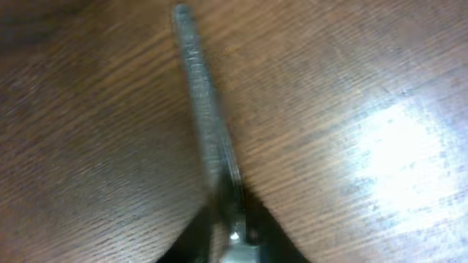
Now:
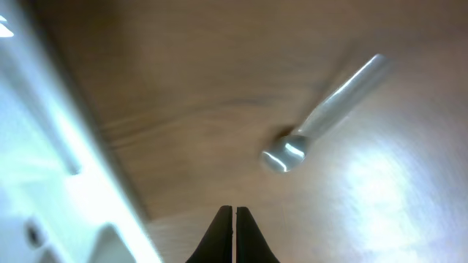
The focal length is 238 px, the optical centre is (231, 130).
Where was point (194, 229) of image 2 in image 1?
out of view
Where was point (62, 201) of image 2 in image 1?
out of view
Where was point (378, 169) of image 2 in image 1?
[394, 153]
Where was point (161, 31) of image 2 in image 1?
out of view
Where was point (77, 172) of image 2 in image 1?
out of view
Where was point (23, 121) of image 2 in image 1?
out of view
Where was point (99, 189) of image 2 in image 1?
out of view
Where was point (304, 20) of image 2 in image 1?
out of view
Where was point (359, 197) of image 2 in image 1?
[359, 229]
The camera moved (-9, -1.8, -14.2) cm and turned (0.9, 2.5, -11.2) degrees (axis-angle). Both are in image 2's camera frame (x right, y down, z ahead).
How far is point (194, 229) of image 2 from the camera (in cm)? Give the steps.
Match in image 1: out of view, so can't triangulate
Depth by eye: about 26.6 cm
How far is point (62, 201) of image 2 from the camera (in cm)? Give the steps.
Match in image 1: out of view, so can't triangulate
Depth by eye: about 24.4 cm
